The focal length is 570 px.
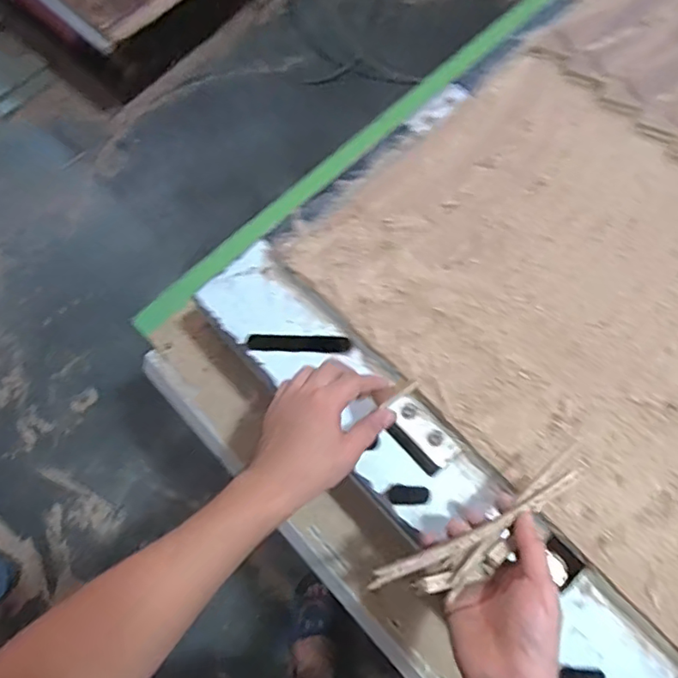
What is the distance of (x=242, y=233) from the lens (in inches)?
32.68

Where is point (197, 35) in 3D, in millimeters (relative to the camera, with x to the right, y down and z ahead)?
(-468, -1005, 1876)

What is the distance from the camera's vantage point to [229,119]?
193.4 centimetres

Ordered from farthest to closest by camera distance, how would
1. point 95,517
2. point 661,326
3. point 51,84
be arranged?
point 51,84
point 95,517
point 661,326

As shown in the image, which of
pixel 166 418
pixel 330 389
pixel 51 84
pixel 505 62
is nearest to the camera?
pixel 330 389

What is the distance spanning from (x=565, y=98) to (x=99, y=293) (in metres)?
1.472

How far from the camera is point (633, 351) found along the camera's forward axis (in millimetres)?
641

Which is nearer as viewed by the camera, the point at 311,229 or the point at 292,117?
the point at 311,229

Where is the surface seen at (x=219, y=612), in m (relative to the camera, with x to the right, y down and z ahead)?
(-0.290, 0.661, 1.369)

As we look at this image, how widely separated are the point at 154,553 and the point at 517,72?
2.400 feet

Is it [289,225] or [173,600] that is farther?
[289,225]

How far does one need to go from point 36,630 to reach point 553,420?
0.517m

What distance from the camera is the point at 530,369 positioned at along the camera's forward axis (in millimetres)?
645

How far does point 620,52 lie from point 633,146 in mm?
140

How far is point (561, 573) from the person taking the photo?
59.6 cm

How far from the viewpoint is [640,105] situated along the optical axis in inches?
28.97

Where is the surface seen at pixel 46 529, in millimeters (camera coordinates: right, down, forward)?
(-734, 478, 1422)

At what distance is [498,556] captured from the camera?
1.651ft

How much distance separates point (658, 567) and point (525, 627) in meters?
0.228

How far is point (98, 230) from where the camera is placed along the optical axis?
5.918ft

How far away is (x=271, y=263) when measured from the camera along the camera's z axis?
701 mm

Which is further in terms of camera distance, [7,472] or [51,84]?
[51,84]

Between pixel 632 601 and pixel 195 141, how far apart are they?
5.916ft
